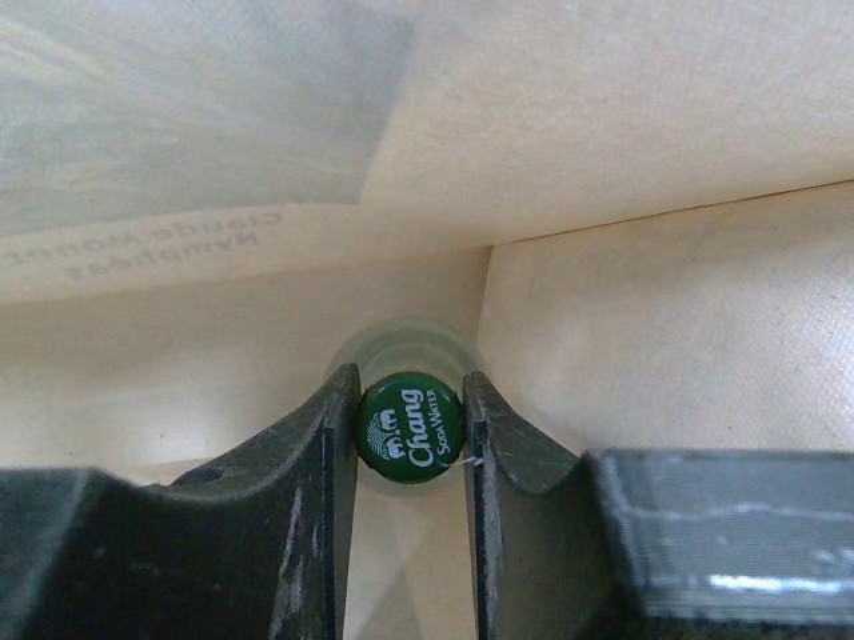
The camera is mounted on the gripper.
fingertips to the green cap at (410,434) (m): 0.033
